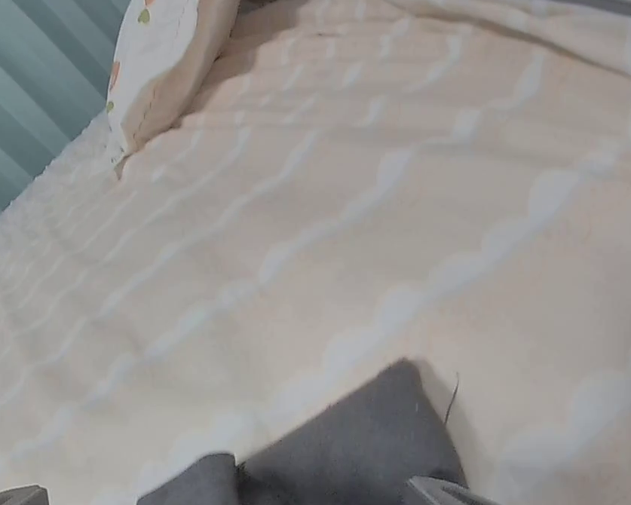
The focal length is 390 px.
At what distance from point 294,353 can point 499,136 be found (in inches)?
6.07

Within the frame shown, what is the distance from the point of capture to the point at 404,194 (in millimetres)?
207

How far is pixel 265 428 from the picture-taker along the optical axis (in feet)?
0.490

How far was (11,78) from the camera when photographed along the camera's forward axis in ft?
3.452

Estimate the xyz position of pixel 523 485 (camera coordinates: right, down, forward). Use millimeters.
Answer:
(66, 66, 102)

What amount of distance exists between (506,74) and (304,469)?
9.76 inches

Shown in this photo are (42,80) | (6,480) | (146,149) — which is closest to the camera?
(6,480)

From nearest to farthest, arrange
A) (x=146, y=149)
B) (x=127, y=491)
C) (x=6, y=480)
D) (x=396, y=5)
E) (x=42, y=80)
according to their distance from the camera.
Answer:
(x=127, y=491) → (x=6, y=480) → (x=396, y=5) → (x=146, y=149) → (x=42, y=80)

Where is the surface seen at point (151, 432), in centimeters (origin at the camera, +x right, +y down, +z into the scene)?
(-7.9, 9.0, 16.9)

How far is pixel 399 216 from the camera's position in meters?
0.200

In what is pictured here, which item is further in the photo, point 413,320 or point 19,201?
point 19,201

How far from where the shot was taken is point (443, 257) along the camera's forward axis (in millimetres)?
173

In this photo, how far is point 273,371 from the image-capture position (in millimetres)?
168

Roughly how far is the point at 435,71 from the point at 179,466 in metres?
0.297

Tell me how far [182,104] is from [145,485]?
456mm

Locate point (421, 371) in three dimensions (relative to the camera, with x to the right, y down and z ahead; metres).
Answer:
(0.040, 0.043, 0.142)

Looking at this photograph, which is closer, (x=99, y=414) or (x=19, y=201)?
(x=99, y=414)

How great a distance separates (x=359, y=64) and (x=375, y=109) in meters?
0.093

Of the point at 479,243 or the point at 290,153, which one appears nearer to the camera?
the point at 479,243

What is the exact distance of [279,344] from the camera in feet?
0.584

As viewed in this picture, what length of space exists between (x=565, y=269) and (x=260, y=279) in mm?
145

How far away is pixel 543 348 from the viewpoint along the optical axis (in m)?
0.128

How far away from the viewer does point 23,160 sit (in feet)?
3.935
